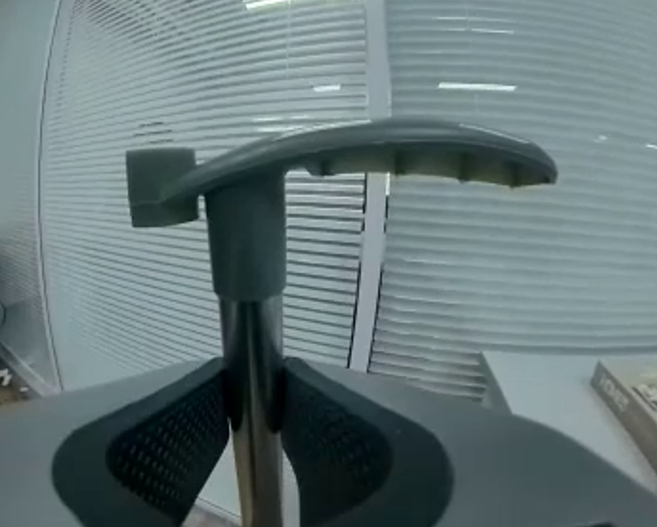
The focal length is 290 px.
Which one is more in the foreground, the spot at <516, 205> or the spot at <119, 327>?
the spot at <516, 205>

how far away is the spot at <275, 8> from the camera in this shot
around 434 mm

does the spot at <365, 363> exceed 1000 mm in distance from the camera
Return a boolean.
false

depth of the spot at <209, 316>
around 596 mm

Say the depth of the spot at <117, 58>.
around 505 mm

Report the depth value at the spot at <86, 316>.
around 686 mm

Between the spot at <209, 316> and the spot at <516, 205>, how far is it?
around 622 mm

